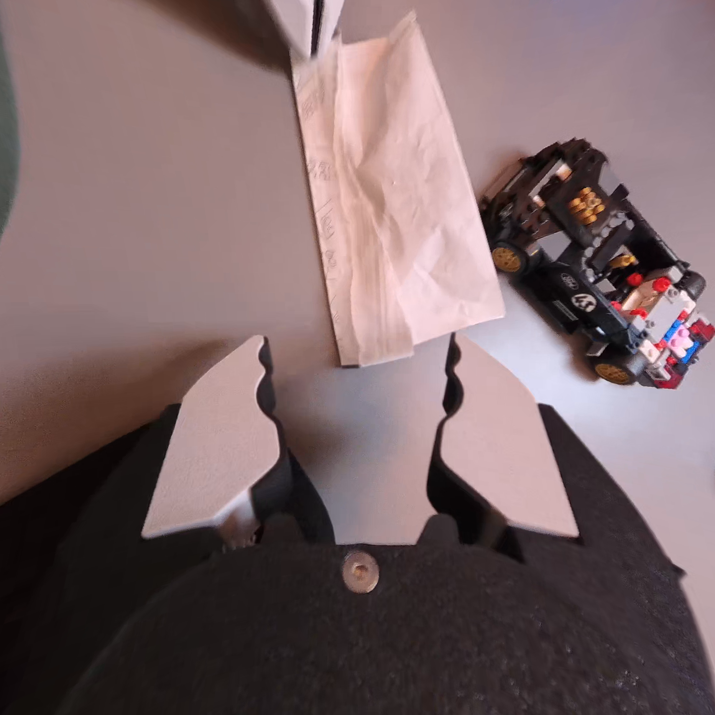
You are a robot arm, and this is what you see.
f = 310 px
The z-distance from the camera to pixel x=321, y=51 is 6 inches.
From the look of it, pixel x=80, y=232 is 6 inches from the camera.
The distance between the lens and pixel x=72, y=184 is 6 inches.
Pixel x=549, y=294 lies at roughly 7 inches from the camera.
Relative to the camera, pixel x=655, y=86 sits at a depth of 8 inches.
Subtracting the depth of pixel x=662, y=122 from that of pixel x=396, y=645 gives -7 inches.
